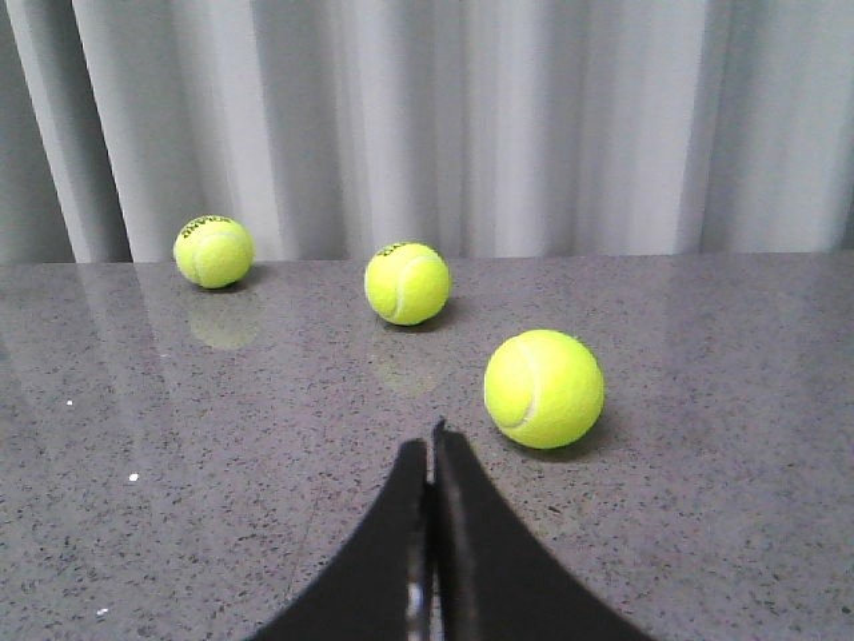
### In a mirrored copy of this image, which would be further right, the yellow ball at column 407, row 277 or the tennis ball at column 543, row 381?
the yellow ball

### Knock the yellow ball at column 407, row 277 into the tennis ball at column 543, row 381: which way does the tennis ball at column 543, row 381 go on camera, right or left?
right

